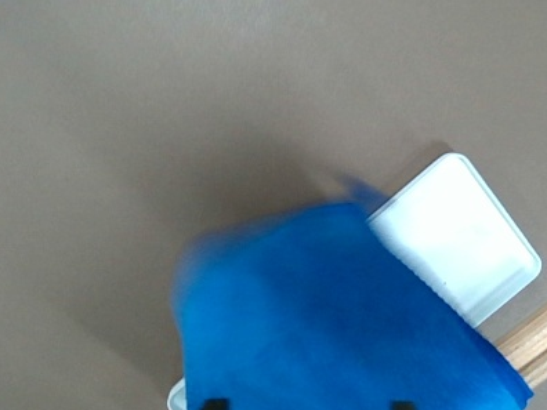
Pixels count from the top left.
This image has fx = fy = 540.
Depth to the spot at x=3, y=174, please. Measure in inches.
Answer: 12.0 inches.
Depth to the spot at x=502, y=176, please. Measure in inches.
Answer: 12.7 inches.
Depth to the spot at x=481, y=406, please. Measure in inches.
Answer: 6.2 inches.
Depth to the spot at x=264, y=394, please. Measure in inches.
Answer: 7.4 inches.
